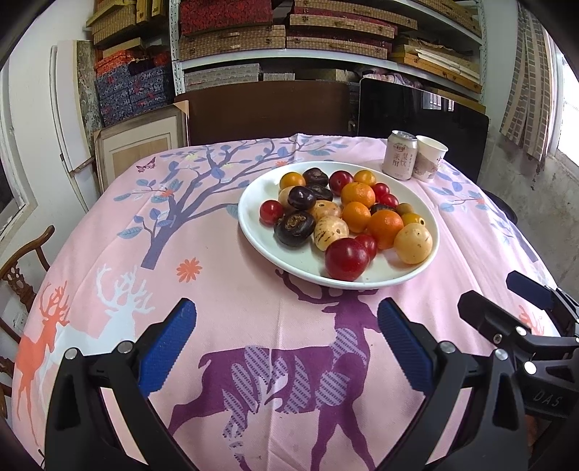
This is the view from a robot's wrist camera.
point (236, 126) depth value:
99.9 cm.
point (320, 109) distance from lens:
97.6 cm.
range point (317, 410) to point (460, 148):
151.9 cm.
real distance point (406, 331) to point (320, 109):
113.8 cm.
